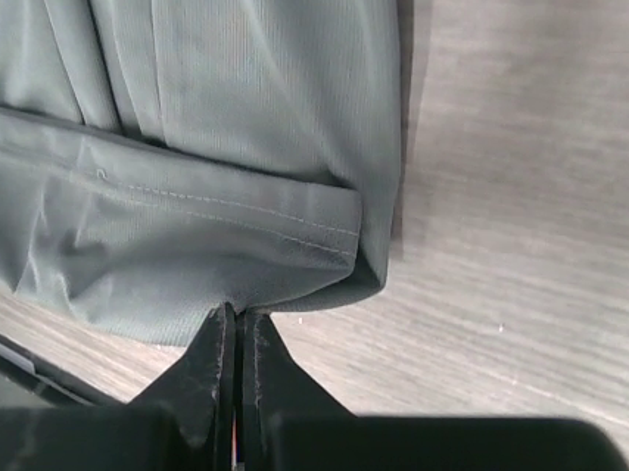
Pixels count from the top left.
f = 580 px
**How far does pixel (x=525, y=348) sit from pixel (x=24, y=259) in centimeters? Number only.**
19.9

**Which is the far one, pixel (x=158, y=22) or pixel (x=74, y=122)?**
pixel (x=74, y=122)

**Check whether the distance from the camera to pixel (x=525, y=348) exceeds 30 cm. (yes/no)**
no

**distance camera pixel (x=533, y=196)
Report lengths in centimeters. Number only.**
16.6

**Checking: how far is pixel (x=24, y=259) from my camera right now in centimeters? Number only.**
23.7

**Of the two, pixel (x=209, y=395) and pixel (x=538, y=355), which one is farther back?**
pixel (x=538, y=355)

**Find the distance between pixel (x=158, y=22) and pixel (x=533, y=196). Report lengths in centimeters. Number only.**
13.3

